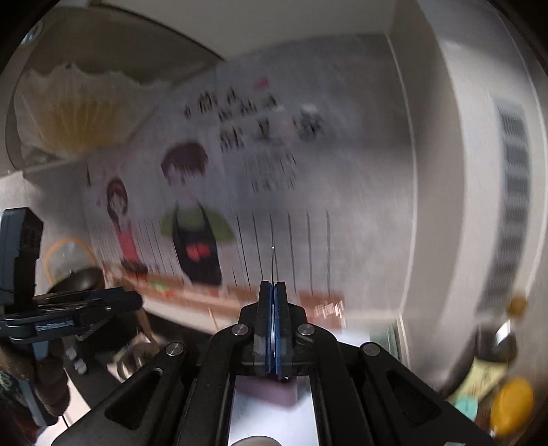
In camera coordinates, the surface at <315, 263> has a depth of 45.9 centimeters.
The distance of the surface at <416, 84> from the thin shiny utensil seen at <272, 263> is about 48.1 centimeters.
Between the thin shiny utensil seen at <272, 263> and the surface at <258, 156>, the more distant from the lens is the thin shiny utensil seen at <272, 263>.
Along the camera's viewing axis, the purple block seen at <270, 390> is 28.2 centimeters out.
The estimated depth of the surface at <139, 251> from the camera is 67.6 centimeters.
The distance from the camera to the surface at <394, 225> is 37.6 centimeters.
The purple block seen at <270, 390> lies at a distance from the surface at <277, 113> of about 51.5 centimeters.
